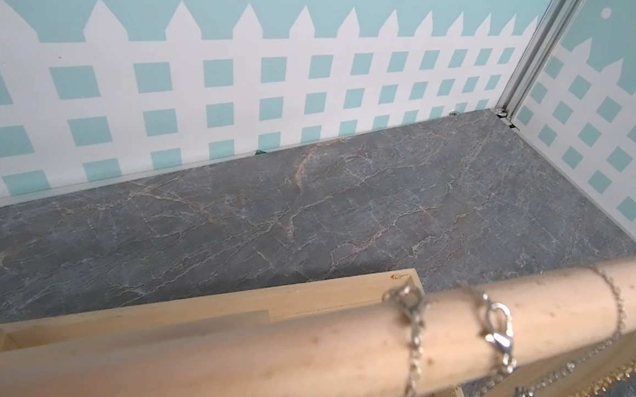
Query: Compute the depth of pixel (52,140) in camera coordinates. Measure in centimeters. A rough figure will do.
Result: 38
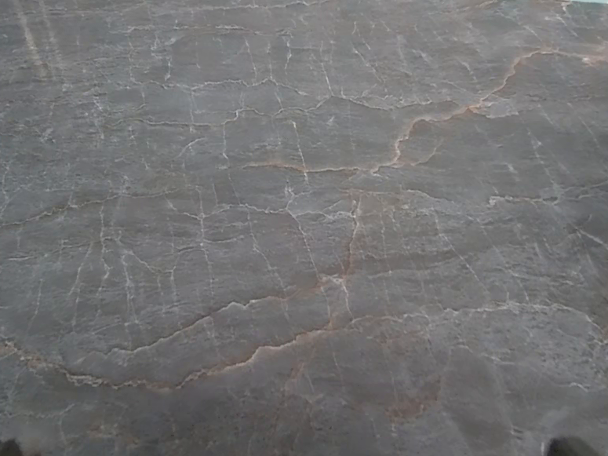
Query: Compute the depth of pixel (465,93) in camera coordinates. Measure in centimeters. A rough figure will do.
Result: 31
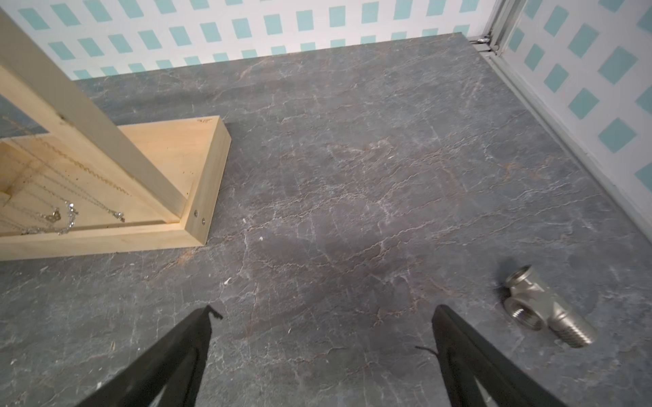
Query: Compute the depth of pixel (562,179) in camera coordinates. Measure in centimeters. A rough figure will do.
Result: 25
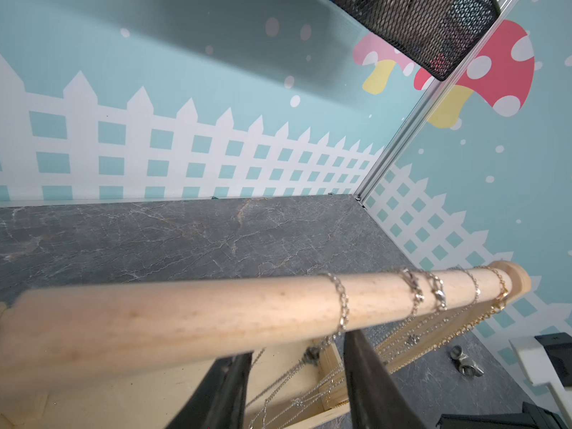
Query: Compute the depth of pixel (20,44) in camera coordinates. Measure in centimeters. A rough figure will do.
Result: 24
